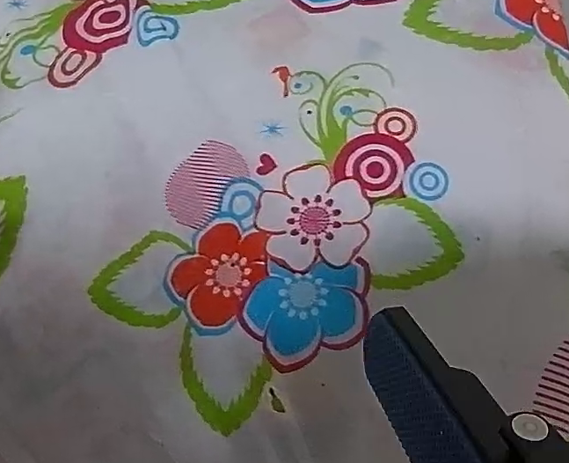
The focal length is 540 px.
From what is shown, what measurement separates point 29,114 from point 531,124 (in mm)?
228

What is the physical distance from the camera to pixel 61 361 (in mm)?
173

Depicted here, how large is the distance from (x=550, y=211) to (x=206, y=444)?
0.145 metres

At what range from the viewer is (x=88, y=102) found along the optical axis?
234 millimetres

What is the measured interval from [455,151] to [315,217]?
0.063 metres

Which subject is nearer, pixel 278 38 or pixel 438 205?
pixel 438 205

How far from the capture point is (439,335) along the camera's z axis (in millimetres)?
170

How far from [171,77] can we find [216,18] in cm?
4.5

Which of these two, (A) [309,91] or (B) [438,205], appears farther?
(A) [309,91]

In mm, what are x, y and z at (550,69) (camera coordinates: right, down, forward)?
(127, -69, 222)

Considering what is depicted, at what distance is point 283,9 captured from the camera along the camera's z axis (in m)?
0.254

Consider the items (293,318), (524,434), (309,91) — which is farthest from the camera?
(309,91)

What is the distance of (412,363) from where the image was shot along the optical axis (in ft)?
0.329

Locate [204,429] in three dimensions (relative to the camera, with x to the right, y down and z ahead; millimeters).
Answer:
(-22, 62, 161)

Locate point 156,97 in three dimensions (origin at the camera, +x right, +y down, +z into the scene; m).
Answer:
(-0.056, -0.060, 0.231)

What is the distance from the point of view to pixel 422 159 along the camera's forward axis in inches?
8.03

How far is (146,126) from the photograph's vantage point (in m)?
0.223

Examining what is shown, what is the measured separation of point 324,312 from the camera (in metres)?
0.177

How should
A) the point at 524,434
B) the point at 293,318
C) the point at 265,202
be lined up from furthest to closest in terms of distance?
the point at 265,202 > the point at 293,318 > the point at 524,434

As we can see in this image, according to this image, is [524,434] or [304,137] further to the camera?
[304,137]

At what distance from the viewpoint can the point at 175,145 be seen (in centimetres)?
21.7

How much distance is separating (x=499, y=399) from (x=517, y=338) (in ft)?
0.069

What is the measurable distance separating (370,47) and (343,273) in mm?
111
